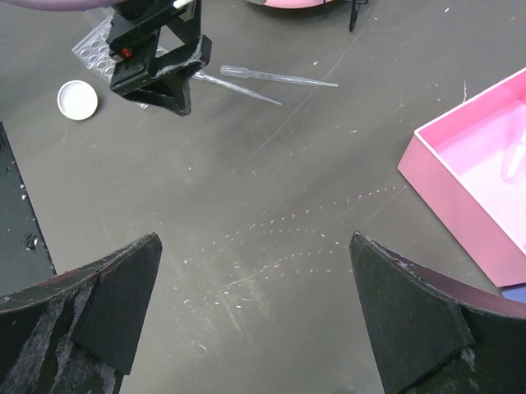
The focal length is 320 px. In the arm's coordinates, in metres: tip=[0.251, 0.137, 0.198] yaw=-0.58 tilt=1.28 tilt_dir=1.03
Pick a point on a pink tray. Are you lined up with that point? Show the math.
Pink tray: at (455, 156)
Going straight down, the gripper lands at: (280, 293)
Offset right in the picture ≈ 0.192 m
Offset up in the picture ≈ 0.137 m
Picture right, in the arm's axes = (cos(yaw), sin(yaw)) = (cos(-0.58), sin(-0.58)) = (0.836, -0.548)
Picture up, in the arm's axes = (-sin(yaw), cos(yaw)) = (0.548, 0.836)
Move = offset right × picture right + offset up × picture up = 0.192 × (0.836, -0.548) + 0.137 × (0.548, 0.836) = (0.236, 0.009) m
Goal = tip + move = (0.251, 0.137) + (0.236, 0.009) = (0.487, 0.146) m
Length of the move = √(0.236² + 0.009²) = 0.236 m
Lined up (within 0.02 m)? 0.236 ≥ 0.02, so no
